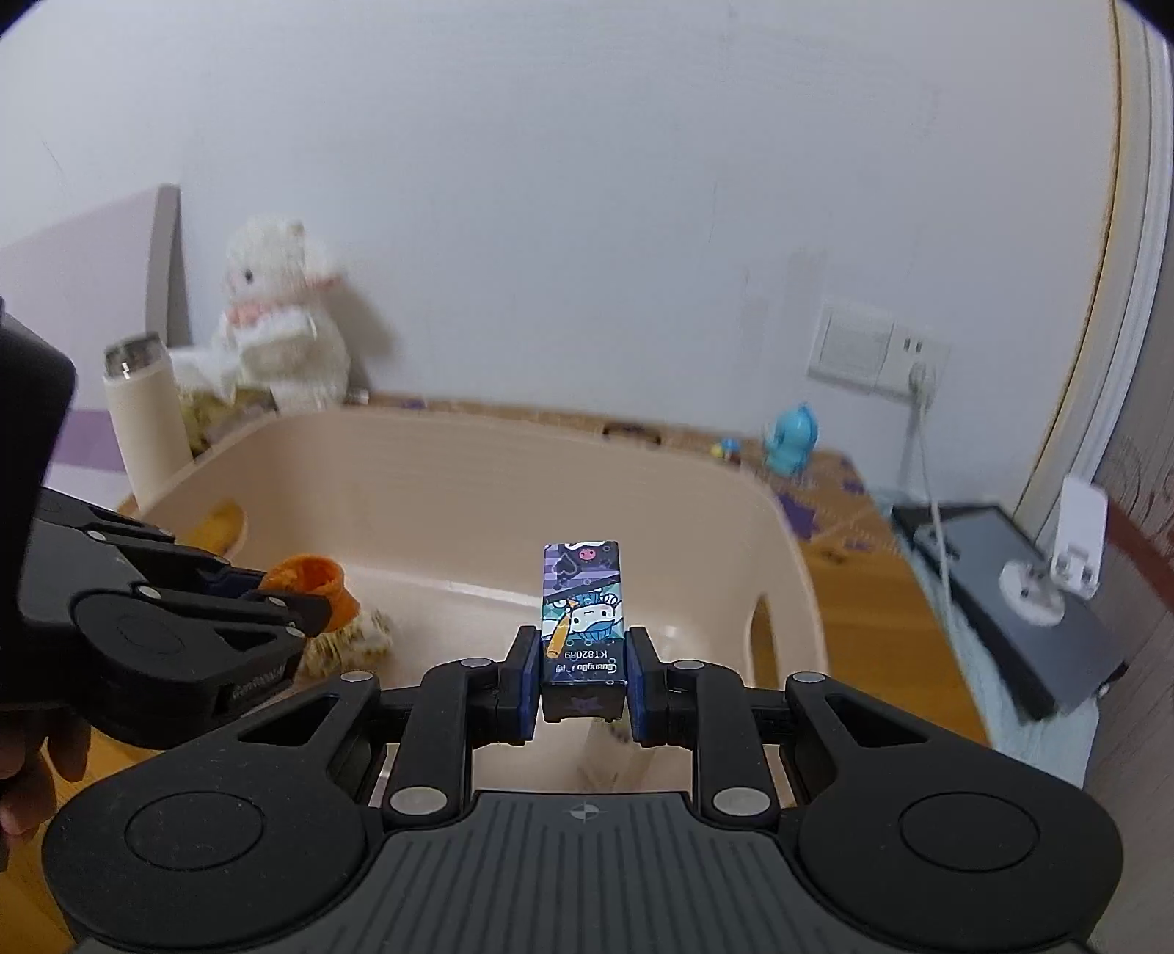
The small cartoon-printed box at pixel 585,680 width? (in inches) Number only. 0.8
